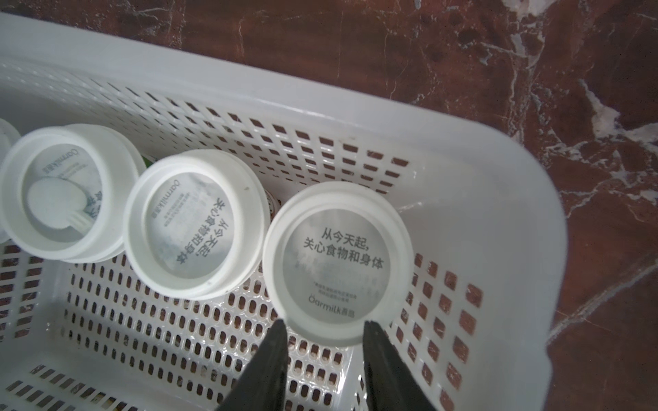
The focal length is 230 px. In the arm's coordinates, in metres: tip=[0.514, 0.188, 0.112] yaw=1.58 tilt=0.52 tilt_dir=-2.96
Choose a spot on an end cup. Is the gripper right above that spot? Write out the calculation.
End cup: pixel (338, 264)
Going straight down, the gripper lands at: (325, 329)
Error right in the picture: about 0.005 m
Error up in the picture: about 0.024 m
Picture right, in the arm's axes = (cos(yaw), sin(yaw)) = (cos(1.58), sin(1.58)) = (-0.009, 1.000)
Picture up, in the arm's axes = (-sin(yaw), cos(yaw)) = (-1.000, -0.009)
Move = error right * picture right + error up * picture up = 0.005 * (-0.009, 1.000) + 0.024 * (-1.000, -0.009) = (-0.024, 0.005) m
Goal = tip + move = (0.514, 0.188) + (-0.024, 0.005) = (0.490, 0.193) m
Length of the move = sqrt((-0.024)^2 + 0.005^2) = 0.025 m
Lined up (within 0.02 m)? 0.025 >= 0.02, so no
